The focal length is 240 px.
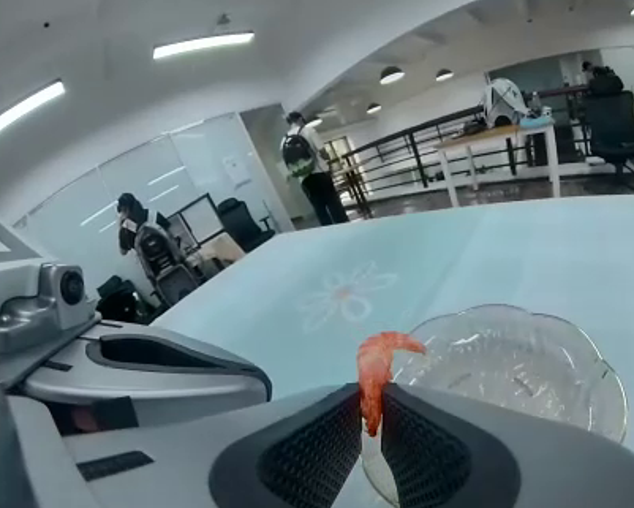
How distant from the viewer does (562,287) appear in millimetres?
149

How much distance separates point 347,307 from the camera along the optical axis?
311 mm

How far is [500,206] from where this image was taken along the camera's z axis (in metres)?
0.338

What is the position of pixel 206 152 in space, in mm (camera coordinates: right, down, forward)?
(-1630, -1440, 3359)

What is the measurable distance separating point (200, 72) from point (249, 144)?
1.366 meters

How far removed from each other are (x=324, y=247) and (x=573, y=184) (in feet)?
8.454

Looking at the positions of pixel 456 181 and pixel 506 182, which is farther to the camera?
pixel 456 181

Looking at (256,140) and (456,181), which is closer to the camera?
(456,181)

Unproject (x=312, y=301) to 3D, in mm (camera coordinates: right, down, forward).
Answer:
(-9, 73, 373)

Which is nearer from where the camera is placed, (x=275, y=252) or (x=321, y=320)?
(x=321, y=320)

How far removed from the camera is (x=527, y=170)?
6.564 ft

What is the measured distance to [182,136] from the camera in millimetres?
3184

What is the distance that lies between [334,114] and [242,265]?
4.840m

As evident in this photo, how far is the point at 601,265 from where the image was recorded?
13.4 centimetres

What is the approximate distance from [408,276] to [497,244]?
130 mm

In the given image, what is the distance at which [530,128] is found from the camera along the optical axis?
113.6 cm

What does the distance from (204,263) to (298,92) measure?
10.203ft

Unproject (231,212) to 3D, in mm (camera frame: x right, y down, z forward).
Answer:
(-1172, -558, 3322)

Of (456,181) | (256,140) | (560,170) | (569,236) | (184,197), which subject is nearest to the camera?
(569,236)

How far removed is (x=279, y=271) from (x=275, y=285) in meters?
0.077

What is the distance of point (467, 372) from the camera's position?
13.7 centimetres

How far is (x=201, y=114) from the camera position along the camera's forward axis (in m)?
3.257

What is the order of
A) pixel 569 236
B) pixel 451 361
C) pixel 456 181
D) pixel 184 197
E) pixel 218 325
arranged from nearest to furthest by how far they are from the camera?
pixel 451 361 < pixel 569 236 < pixel 218 325 < pixel 456 181 < pixel 184 197
